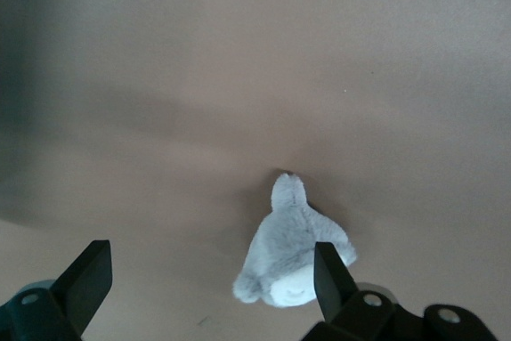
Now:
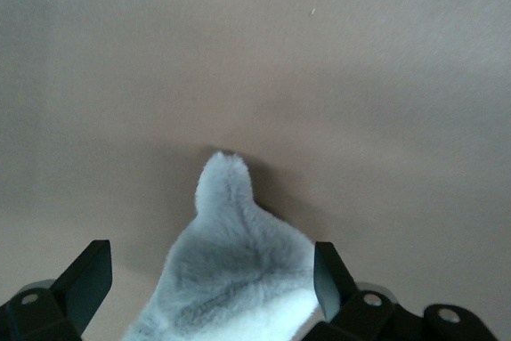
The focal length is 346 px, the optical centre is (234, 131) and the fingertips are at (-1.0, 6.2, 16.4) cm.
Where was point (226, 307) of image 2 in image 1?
[299, 262]
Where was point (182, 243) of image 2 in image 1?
[265, 229]
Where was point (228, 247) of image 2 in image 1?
[297, 230]
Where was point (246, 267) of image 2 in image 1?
[308, 242]
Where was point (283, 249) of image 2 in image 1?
[327, 233]
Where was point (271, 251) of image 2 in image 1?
[320, 233]
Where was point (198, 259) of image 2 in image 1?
[279, 237]
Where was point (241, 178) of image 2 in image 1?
[300, 190]
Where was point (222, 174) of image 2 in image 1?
[289, 187]
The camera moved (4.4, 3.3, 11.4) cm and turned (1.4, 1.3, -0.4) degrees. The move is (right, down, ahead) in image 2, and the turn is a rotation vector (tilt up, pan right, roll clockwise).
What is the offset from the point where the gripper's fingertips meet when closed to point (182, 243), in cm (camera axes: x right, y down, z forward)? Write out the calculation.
Same point in image 1: (265, 229)
Lens distortion: small
Without the rotation = (265, 229) rotated by (-1.4, -1.3, 0.4) degrees = (257, 238)
Parallax in x = 257 − 182 = 75 px
Pixels from centre = 257 − 234 = 23 px
Depth = (focal length × move right − pixels from centre × move ahead) / parallax = (346 × 4.4 − 23 × 11.4) / 75 = (1522.4 − 262.2) / 75 = 1260.2 / 75 = 16.8 cm
Right of the camera = (x − centre x) × depth / focal length = (182 − 234) × 16.8 / 346 = -2.5 cm
Down from the camera = (y − centre y) × depth / focal length = (243 − 131) × 16.8 / 346 = 5.4 cm
From the fingertips = (right, down, depth) − fingertips = (-2.5, 5.4, 16.8) − (-1.0, 6.2, 16.4) = (-1.5, -0.8, 0.4) cm
Would closing now pinch that exact spot? yes
